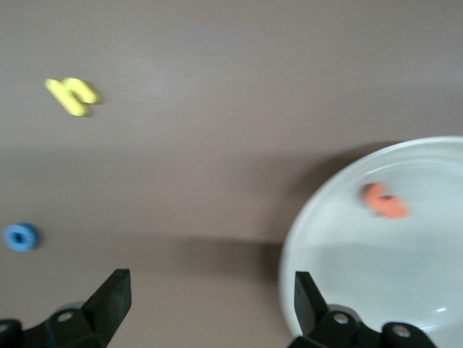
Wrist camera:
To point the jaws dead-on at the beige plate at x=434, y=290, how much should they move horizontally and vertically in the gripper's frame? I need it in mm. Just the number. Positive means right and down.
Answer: 166, 34
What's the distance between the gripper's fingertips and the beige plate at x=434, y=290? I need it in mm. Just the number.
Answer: 175
